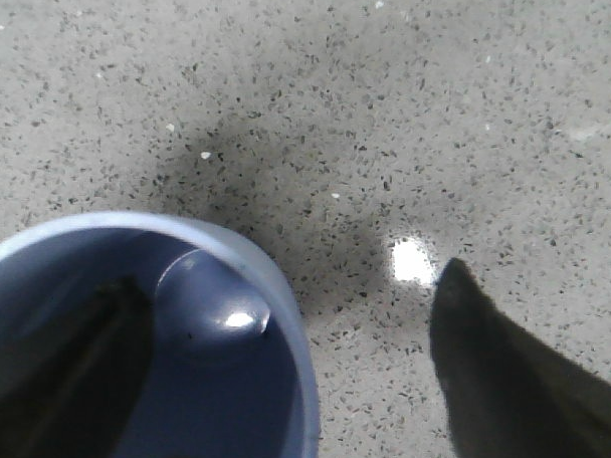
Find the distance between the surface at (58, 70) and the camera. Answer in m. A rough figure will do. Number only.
0.20
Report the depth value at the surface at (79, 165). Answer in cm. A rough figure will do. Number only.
20
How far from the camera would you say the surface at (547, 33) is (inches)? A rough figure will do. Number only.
8
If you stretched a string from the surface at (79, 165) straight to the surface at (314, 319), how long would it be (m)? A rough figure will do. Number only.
0.11
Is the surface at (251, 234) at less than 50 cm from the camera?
yes
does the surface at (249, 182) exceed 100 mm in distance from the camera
yes
